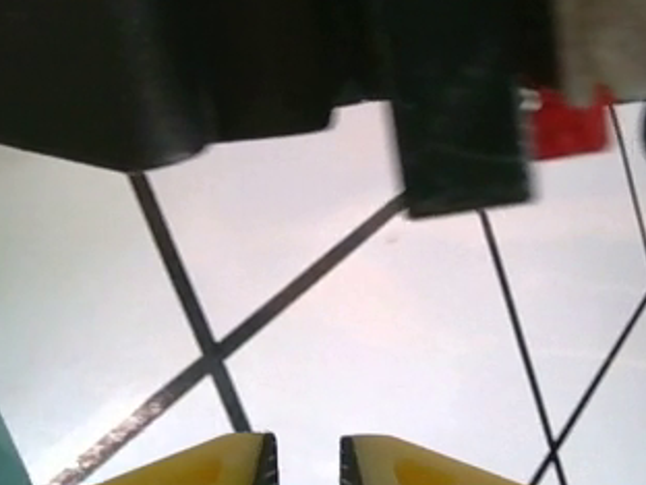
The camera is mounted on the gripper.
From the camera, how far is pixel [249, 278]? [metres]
It's roughly 0.163 metres from the lens.
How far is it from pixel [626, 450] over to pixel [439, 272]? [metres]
Looks like 0.133 metres.
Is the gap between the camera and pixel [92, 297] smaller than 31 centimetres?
Yes.
